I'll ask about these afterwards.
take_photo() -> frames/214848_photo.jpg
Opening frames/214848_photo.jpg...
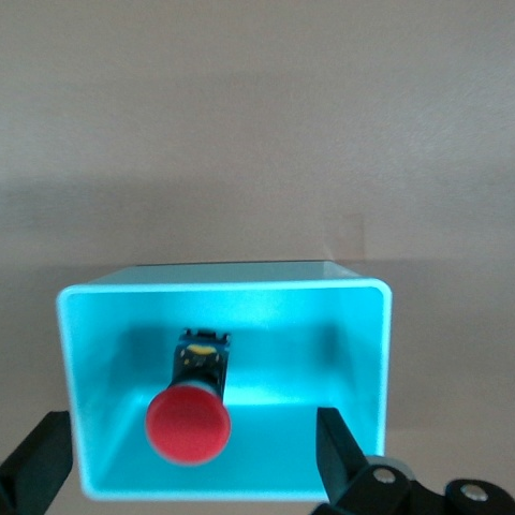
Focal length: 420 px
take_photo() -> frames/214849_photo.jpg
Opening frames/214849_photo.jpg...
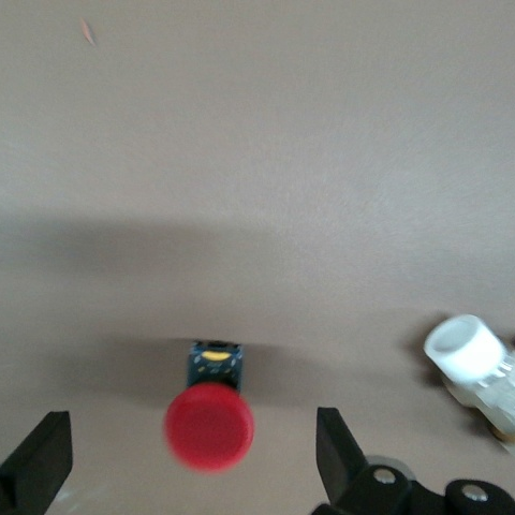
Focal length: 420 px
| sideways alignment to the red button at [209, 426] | Right: 0.5 cm |
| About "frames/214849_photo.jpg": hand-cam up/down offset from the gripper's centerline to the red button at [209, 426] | Down: 0.9 cm |
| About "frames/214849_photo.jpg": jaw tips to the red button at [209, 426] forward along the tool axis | 1.2 cm |
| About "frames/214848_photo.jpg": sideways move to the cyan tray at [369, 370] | Right: 8.0 cm |
